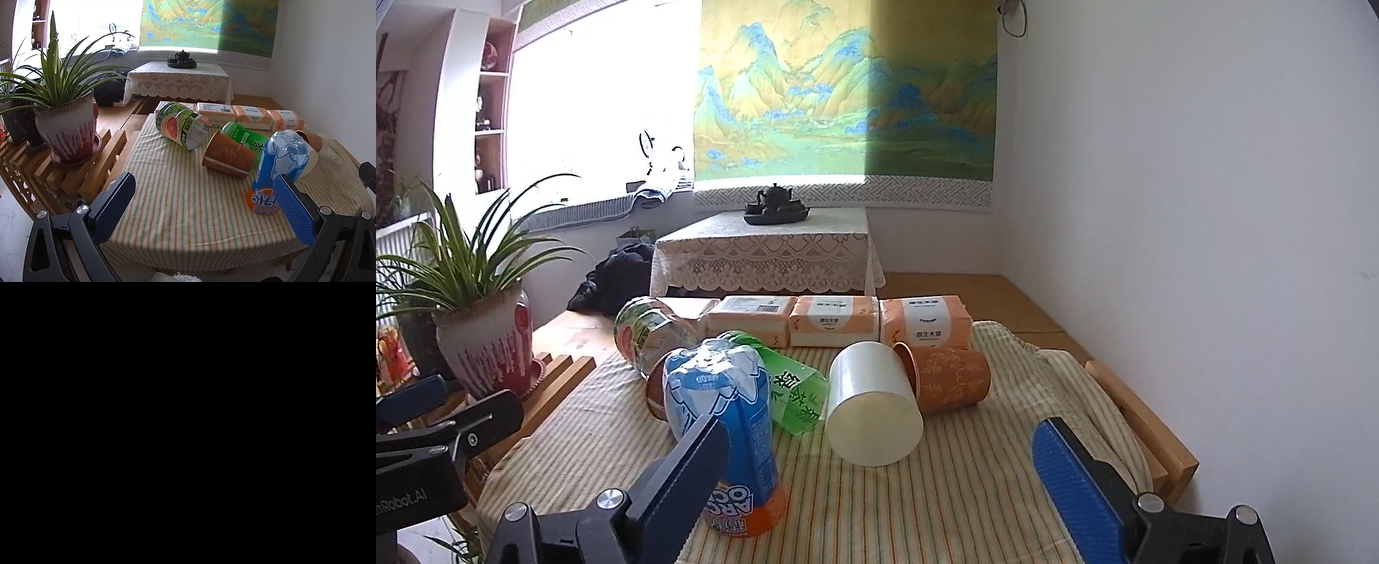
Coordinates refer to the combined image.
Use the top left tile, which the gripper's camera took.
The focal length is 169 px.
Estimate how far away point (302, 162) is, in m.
0.185
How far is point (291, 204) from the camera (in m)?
0.080
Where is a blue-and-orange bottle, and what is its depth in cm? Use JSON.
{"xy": [277, 170], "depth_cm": 19.4}
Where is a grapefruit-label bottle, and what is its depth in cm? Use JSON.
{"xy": [180, 129], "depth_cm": 34.1}
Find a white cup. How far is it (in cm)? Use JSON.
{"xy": [312, 160], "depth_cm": 29.2}
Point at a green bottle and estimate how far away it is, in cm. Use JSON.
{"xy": [245, 140], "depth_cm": 33.4}
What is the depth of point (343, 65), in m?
0.804
